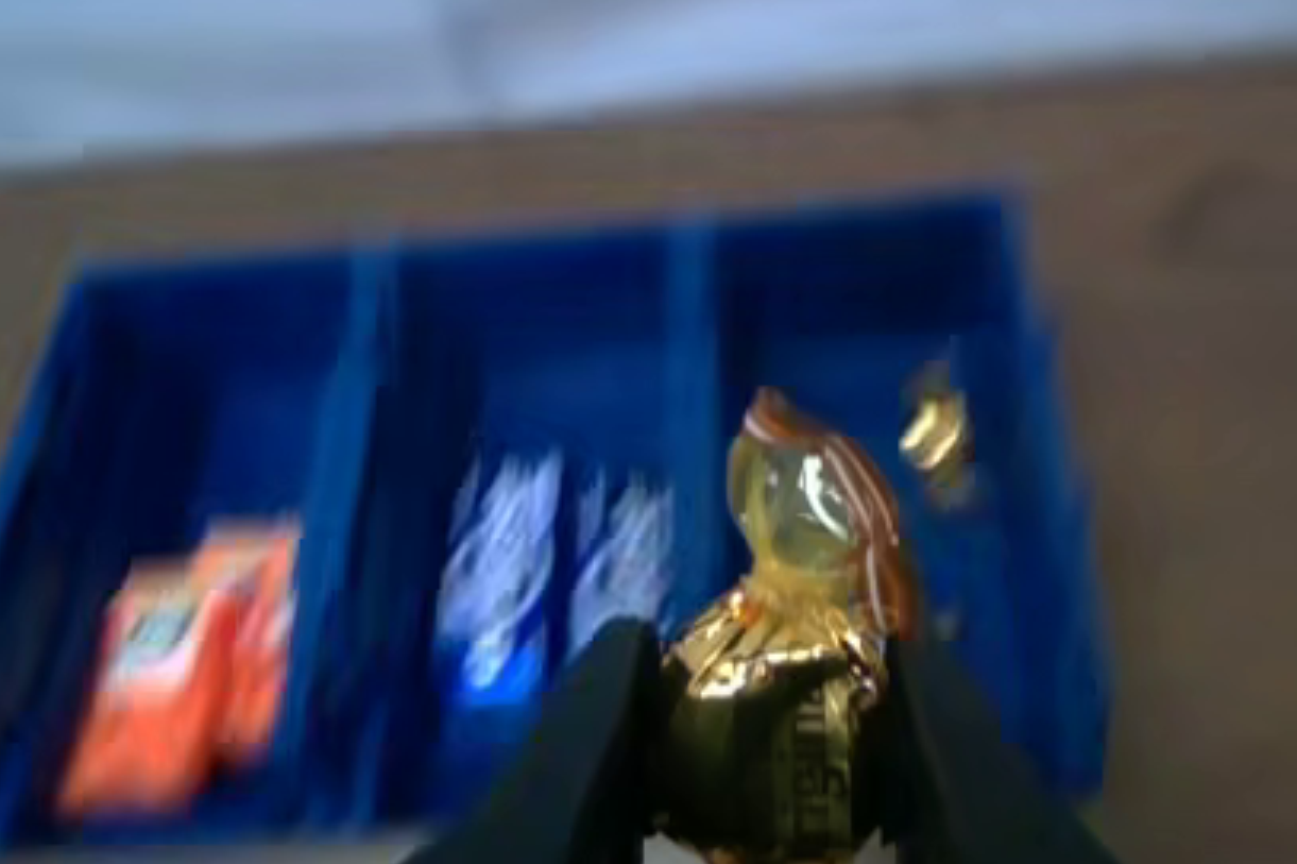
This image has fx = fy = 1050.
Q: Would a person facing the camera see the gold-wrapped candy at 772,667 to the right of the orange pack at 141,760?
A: no
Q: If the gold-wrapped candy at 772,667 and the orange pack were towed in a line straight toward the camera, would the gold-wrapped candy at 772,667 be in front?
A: yes
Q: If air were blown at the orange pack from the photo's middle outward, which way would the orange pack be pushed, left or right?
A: left
